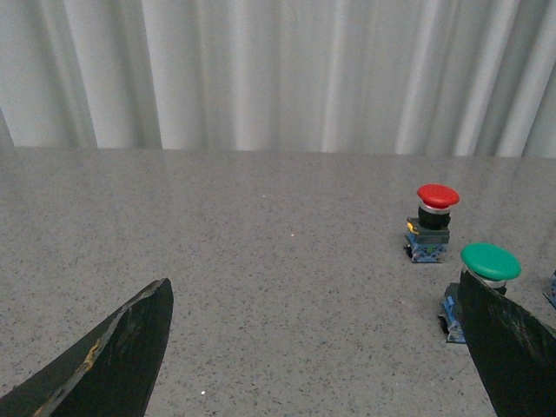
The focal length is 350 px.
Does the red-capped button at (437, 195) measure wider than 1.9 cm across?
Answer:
yes
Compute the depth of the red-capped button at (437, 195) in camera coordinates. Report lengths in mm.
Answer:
330
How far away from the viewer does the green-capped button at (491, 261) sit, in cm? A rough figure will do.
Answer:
24
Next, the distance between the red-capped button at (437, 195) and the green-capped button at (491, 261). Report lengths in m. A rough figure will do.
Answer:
0.10
